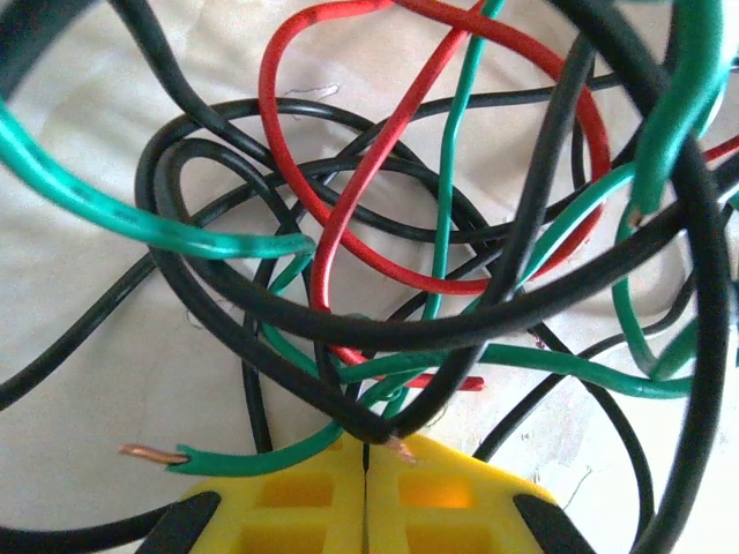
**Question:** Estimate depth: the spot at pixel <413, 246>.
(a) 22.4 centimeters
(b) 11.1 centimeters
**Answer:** b

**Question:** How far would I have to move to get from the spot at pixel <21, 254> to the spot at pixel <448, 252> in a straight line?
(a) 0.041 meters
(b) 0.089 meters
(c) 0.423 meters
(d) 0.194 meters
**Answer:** b

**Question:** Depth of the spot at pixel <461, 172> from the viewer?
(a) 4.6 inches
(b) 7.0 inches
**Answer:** a

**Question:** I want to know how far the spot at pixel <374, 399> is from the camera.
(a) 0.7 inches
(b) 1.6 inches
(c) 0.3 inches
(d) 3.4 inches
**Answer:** d

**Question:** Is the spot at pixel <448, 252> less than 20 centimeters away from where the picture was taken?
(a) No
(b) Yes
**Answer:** b

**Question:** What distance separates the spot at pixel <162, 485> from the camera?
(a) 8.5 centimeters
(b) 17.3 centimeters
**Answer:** a

